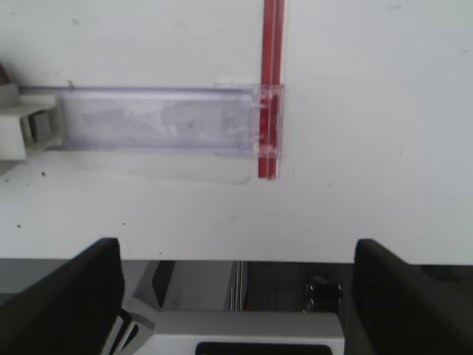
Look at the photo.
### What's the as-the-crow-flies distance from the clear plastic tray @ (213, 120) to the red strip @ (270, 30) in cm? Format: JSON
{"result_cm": 5}

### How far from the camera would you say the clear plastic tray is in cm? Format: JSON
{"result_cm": 20}

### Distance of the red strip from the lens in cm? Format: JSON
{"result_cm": 18}

